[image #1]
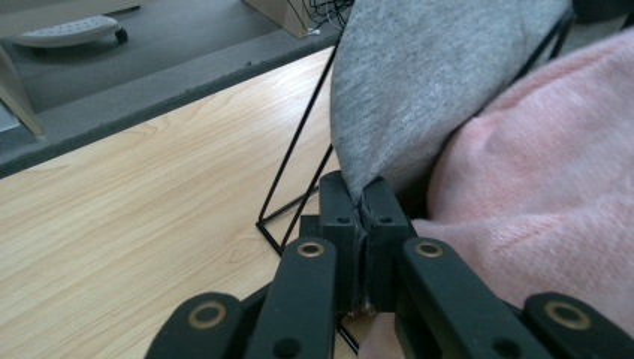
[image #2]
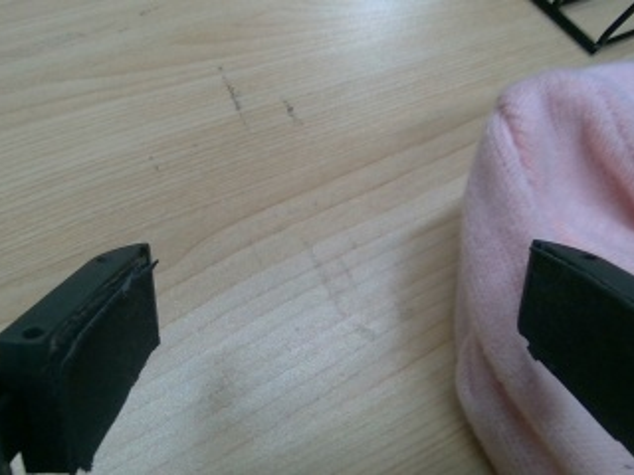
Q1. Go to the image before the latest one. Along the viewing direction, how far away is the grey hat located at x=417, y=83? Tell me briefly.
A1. Maybe 122 millimetres.

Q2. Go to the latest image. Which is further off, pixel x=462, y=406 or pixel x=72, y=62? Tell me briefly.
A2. Probably pixel x=72, y=62.

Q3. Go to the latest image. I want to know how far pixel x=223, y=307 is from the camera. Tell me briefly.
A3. Its depth is about 152 millimetres.

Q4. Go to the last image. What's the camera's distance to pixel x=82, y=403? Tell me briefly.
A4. Somewhere near 66 millimetres.

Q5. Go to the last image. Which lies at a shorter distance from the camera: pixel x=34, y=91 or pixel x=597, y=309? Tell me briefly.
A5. Pixel x=597, y=309 is the nearer one.

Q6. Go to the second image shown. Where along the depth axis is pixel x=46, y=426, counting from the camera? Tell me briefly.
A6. Roughly 60 millimetres.

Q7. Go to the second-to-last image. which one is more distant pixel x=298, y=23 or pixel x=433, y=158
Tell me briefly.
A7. Probably pixel x=298, y=23.

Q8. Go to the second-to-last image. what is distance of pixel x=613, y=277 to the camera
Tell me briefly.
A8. Its depth is about 72 millimetres.

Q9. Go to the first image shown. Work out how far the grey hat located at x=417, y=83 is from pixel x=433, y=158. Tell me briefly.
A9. approx 30 millimetres

